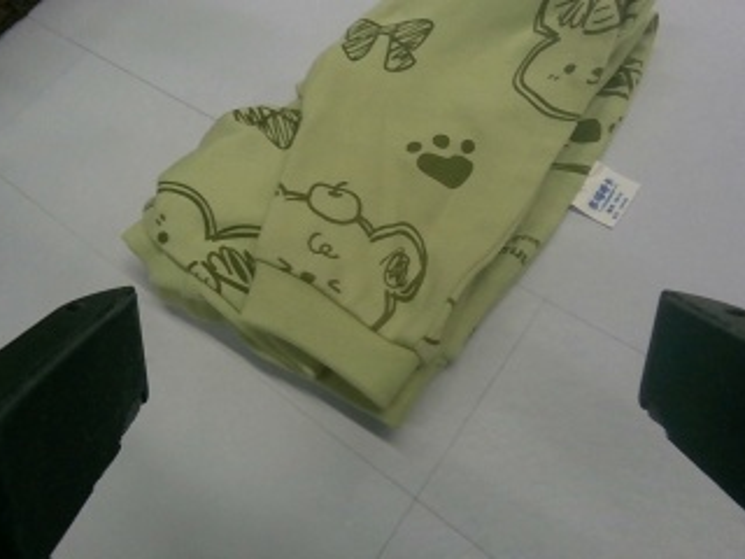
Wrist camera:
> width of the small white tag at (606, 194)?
Approx. 2.0 centimeters
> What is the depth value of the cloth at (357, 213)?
Approx. 20.0 centimeters
